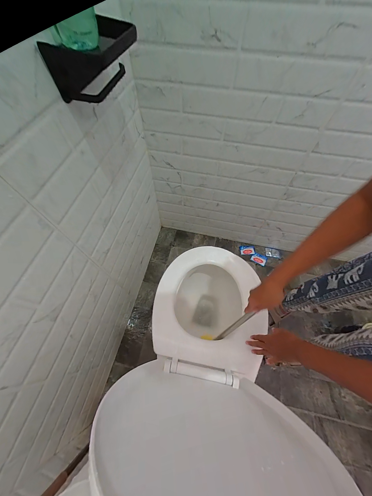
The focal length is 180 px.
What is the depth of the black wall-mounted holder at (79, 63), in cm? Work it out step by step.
Edge pixels: (48, 70), (136, 29)
Actual size ≈ 18.0 cm
Size in pixels = √((136 − 48)² + (70 − 29)²) = 97 px
Distance = focal length × actual size ÷ size in pixels = 180 × 18.0 ÷ 97 = 33.4 cm
